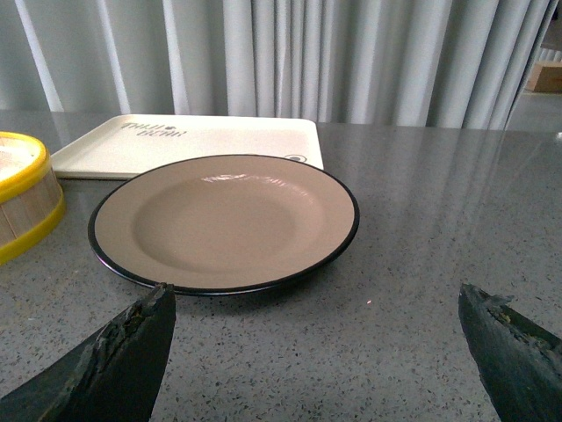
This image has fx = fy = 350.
distance from camera to the point at [309, 341] (metres) = 0.240
sensor-to-point at [92, 269] distance (metres) = 0.307
shallower of the point at [89, 265] and the point at [198, 187] = point at [89, 265]
the point at [412, 333] depth (from camera) (metres) = 0.247
the point at [306, 105] distance from lens (metres) = 0.702
depth at the point at [431, 63] (metres) = 0.640
line length the point at [309, 341] to the point at [198, 187] (metres) = 0.212
